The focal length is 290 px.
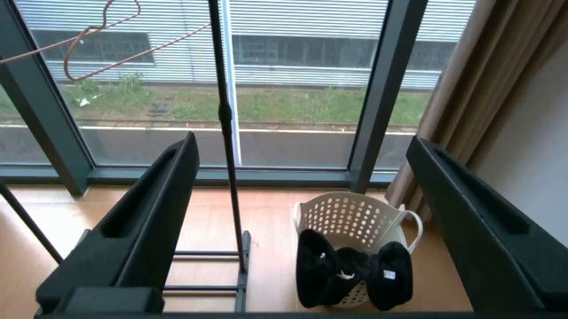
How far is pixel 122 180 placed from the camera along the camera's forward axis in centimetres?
155.4
